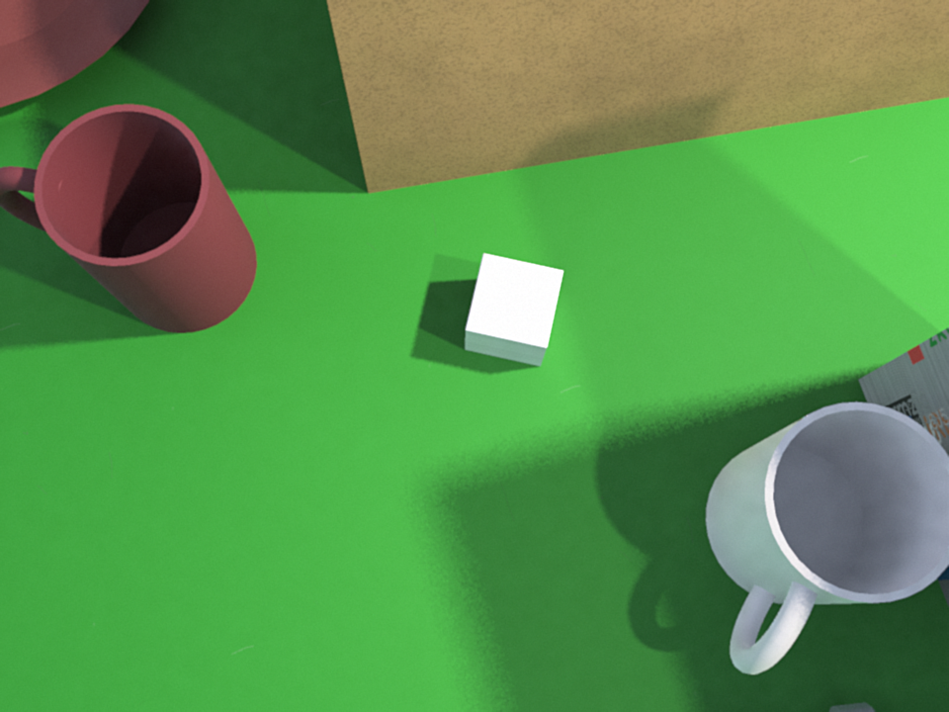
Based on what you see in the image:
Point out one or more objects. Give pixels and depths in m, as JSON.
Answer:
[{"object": "mug", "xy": [832, 517], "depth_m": 0.468}]

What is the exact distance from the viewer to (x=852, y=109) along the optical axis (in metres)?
0.517

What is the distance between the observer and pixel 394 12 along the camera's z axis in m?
0.361

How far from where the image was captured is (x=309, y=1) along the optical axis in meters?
0.533

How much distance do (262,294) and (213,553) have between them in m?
0.124

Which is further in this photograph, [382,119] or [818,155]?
[818,155]

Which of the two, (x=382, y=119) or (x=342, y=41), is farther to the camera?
(x=382, y=119)

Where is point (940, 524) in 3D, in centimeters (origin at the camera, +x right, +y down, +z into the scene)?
(17.7, 6.4, 39.1)

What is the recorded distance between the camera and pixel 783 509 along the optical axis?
469 millimetres

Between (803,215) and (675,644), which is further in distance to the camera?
(803,215)

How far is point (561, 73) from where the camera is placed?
1.399ft

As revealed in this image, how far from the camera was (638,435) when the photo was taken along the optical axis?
480mm

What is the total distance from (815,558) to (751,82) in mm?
217

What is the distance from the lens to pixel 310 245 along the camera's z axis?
0.500 metres

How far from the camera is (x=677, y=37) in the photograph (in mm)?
415

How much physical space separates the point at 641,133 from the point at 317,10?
18.0 centimetres

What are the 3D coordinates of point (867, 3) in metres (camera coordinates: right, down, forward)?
(0.160, -0.143, 0.417)

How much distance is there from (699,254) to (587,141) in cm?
7.7
